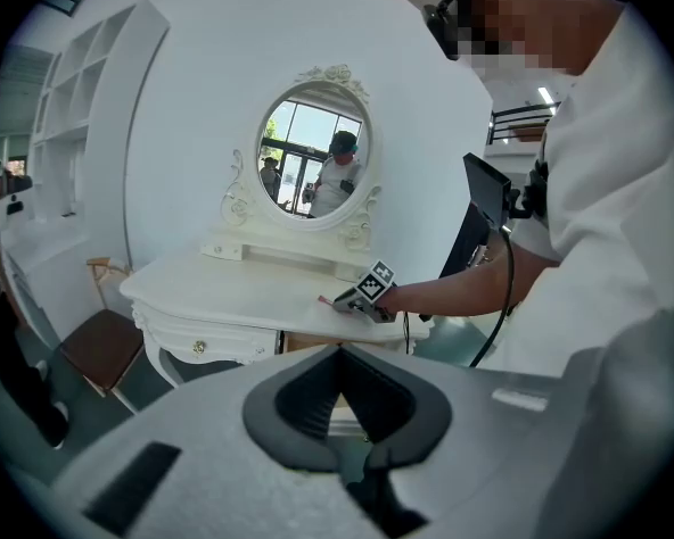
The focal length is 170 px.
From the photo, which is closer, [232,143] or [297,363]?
[297,363]

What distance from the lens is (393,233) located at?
2.702 feet

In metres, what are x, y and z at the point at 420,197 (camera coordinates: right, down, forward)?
(0.421, -0.361, 0.772)

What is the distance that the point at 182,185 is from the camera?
549 millimetres

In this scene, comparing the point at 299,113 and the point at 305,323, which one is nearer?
the point at 305,323

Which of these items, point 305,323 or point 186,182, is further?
point 186,182

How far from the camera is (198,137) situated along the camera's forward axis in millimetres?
476

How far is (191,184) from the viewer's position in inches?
21.86

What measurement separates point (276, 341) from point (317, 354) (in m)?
0.391

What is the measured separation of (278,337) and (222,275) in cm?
29.1

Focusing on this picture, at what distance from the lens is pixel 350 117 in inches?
22.59

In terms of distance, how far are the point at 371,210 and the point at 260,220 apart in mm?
487

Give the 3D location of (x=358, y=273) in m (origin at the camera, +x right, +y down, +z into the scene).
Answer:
(0.089, 0.017, 0.721)

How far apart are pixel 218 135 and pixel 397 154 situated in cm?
76.9

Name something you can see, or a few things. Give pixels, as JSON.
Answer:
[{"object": "brown-seated chair", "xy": [103, 345]}, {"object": "oval mirror", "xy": [312, 143]}]

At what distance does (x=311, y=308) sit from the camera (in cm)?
51.4

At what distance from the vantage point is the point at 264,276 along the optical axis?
59.2cm

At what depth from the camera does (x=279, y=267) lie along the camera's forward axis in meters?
0.680
